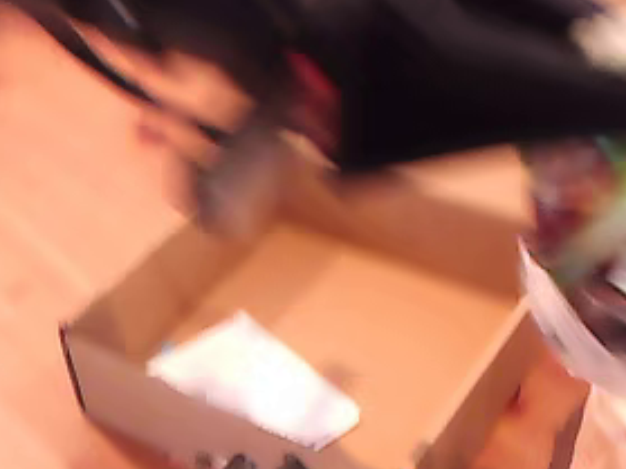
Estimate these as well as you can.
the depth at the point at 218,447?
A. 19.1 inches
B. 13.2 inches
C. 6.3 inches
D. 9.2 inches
A
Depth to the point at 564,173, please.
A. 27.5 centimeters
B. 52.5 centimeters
A
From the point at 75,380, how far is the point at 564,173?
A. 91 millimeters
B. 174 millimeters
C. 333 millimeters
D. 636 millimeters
C
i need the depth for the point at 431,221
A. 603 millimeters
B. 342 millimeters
A
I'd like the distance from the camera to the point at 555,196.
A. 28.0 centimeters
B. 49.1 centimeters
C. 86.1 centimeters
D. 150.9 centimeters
A
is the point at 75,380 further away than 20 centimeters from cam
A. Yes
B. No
A
